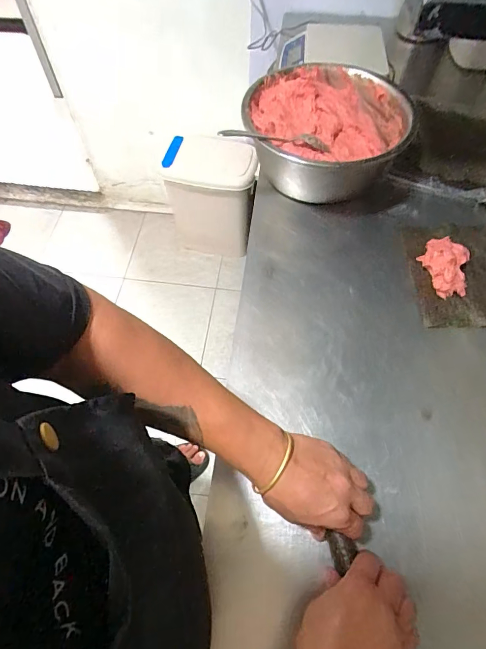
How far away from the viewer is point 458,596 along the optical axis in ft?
1.351

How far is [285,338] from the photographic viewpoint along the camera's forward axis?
578mm

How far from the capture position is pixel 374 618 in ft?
1.110

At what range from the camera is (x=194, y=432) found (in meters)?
0.365

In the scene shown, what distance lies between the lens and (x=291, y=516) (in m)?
0.381

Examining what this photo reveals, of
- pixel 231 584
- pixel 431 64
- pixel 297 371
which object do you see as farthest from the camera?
pixel 431 64

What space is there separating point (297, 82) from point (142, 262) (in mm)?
1197

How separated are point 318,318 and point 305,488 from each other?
288 mm

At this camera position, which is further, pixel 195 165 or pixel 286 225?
pixel 195 165

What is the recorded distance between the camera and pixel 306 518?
375mm

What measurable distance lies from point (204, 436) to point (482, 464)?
359 mm

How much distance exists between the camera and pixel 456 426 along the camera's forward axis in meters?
0.506

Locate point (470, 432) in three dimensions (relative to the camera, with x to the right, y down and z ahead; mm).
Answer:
(296, 140, 501)

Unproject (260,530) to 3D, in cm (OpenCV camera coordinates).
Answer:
(2.1, 23.8, 44.6)

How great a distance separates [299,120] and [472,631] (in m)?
0.751

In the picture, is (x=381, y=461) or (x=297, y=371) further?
(x=297, y=371)

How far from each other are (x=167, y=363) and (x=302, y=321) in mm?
289

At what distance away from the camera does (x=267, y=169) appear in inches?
27.72

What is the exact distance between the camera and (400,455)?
0.488m

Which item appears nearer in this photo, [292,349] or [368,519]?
[368,519]

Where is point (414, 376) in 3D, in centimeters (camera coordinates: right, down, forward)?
(24.3, 7.3, 54.6)

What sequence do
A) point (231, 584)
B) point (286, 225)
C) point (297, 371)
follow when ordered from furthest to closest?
point (286, 225) > point (297, 371) > point (231, 584)

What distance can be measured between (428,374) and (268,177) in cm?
43.6
